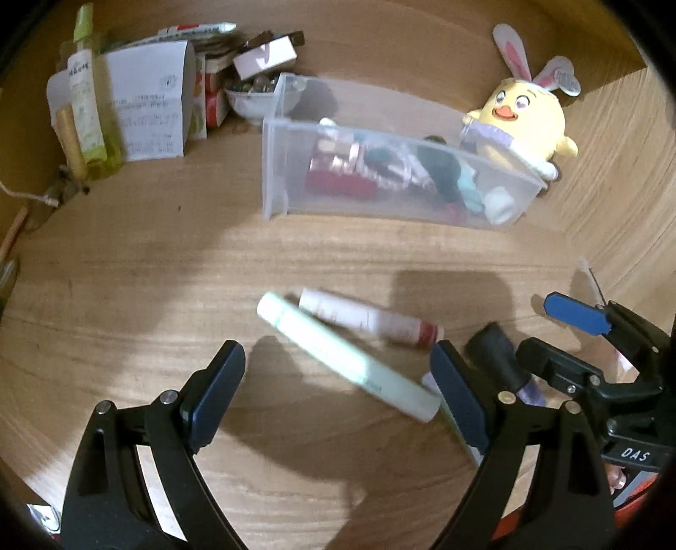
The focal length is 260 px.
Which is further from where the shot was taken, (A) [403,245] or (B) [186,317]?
(A) [403,245]

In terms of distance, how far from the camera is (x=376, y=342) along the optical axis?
143 millimetres

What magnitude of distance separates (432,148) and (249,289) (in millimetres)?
151

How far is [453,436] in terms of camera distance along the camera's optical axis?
0.372 ft

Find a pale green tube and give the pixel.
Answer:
(347, 360)

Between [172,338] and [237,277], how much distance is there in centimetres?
5.6

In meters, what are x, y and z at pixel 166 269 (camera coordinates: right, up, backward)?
(-0.113, 0.003, -0.146)

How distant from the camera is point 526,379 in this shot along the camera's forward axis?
0.372 feet

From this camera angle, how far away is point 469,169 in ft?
0.558

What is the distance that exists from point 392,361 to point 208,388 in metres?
0.099

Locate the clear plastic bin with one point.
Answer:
[275,169]

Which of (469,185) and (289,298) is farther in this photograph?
(469,185)

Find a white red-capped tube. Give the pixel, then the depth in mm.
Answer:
[367, 317], 139 mm

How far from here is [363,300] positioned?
160mm

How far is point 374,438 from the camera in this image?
0.360ft

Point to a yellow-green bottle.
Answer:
(88,105)

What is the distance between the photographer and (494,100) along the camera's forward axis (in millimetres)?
286

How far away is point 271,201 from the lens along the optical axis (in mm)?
178

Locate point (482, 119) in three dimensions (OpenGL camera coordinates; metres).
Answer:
(0.234, 0.249, -0.317)

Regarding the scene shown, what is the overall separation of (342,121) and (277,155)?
0.567 feet

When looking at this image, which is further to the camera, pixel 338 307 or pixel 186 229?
pixel 186 229
